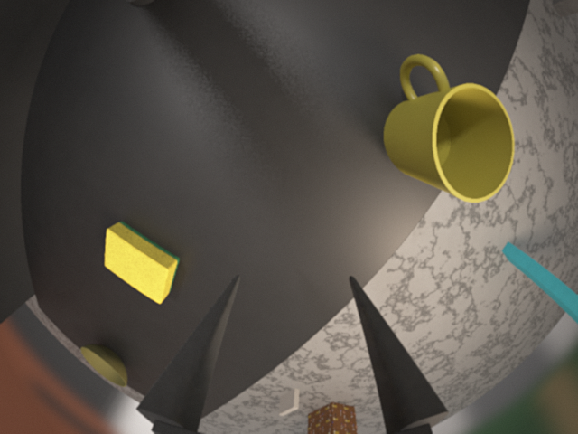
The depth of the mug at 460,136 is 194 mm.
The nearer to the camera, of pixel 198,10 and the sponge at 140,261, is pixel 198,10.
Of pixel 415,353 and the bowl at 102,366, the one sitting further away is pixel 415,353.
Of pixel 491,178 and pixel 319,349, the one with the larger depth is pixel 319,349.
Seen from the camera, pixel 212,165 lies at a depth of 249 mm.
